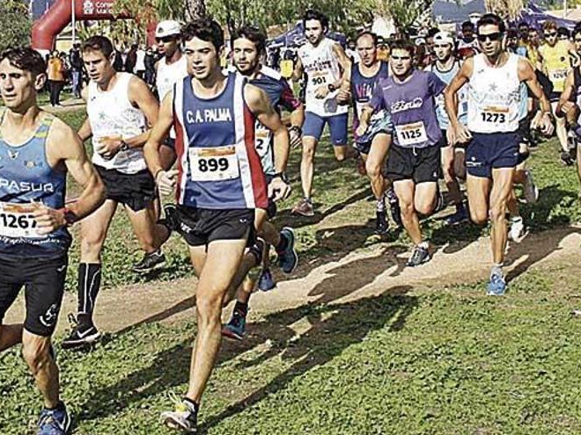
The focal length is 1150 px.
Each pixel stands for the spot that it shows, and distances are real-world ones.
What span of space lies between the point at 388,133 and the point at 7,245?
5.20 m

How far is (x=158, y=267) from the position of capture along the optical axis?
9.86 meters

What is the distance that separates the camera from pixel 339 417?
5947 millimetres

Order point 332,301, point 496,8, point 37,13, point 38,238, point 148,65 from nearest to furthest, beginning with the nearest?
point 38,238 < point 332,301 < point 148,65 < point 496,8 < point 37,13

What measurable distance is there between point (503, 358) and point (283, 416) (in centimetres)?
158

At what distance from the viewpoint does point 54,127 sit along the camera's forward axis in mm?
5654

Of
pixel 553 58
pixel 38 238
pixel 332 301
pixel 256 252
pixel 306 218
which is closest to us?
pixel 38 238

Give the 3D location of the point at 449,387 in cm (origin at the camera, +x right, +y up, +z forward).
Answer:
(88, -94, 638)

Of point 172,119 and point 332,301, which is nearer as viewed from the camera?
point 172,119

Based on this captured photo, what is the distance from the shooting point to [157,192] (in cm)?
845

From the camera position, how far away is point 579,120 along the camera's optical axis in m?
10.2

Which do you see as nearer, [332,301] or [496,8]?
[332,301]

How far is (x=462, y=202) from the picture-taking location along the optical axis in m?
11.6

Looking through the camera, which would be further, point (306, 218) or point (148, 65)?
point (148, 65)

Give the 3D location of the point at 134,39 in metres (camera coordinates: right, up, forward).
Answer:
(-6.96, 7.96, 51.17)

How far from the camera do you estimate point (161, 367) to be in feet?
22.7

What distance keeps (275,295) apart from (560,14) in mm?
65445

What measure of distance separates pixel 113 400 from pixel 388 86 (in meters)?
4.71

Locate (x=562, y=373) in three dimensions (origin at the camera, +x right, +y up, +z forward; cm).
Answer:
(154, -88, 657)

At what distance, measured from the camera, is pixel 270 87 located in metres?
9.58

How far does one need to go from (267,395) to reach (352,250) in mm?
4320

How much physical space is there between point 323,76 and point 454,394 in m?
6.51

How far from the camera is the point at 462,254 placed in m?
10.2
